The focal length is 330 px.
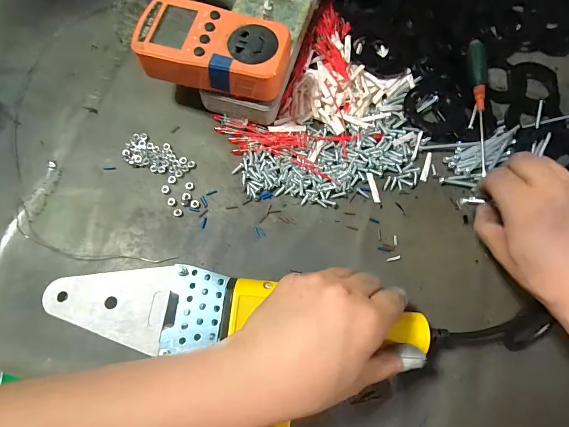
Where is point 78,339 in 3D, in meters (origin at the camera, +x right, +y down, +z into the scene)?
(-0.168, 0.103, 0.261)

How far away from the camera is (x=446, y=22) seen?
1.280ft

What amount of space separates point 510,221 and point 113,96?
1.278ft

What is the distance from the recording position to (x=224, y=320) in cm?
22.5

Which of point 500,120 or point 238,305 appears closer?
point 238,305

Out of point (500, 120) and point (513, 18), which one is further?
point (513, 18)

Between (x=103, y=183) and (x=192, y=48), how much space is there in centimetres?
15.0

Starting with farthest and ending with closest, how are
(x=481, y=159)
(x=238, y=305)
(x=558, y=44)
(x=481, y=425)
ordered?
1. (x=558, y=44)
2. (x=481, y=159)
3. (x=481, y=425)
4. (x=238, y=305)

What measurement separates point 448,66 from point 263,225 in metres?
0.270

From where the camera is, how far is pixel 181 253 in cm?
28.9

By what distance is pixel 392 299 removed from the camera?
0.679 ft

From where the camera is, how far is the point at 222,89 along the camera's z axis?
12.12 inches

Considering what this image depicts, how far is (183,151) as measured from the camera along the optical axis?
0.330m

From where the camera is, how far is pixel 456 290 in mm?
285

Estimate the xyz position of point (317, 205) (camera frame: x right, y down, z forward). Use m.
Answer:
(0.030, -0.007, 0.309)

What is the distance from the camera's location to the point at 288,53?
30.9cm

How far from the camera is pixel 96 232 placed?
29.4cm

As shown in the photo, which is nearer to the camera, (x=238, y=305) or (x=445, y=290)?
(x=238, y=305)

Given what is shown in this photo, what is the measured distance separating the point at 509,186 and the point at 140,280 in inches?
11.30

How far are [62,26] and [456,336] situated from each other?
1.757ft

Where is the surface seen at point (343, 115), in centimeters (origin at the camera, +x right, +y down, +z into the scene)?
(6.0, -9.9, 34.3)

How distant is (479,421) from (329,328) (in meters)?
0.182

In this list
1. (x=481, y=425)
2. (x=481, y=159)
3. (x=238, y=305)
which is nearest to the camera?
(x=238, y=305)
